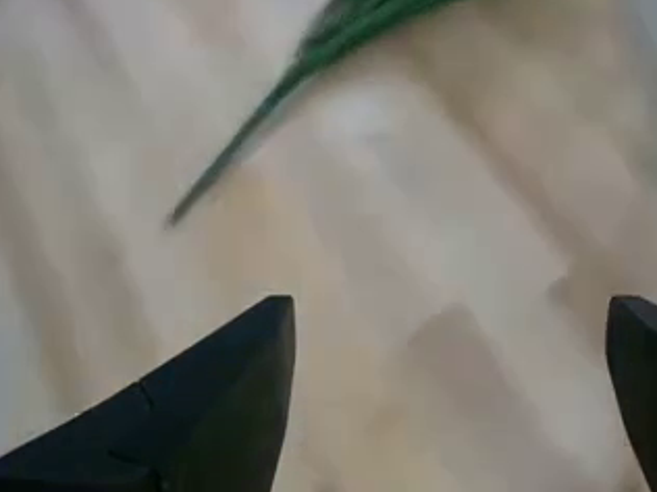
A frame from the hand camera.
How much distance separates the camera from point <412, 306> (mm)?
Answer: 282 millimetres
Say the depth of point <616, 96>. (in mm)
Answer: 257 millimetres
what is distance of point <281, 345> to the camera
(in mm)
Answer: 96 millimetres
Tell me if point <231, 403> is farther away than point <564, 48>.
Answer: nope
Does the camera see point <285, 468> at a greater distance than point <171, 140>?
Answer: nope
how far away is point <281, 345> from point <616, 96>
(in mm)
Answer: 215 millimetres
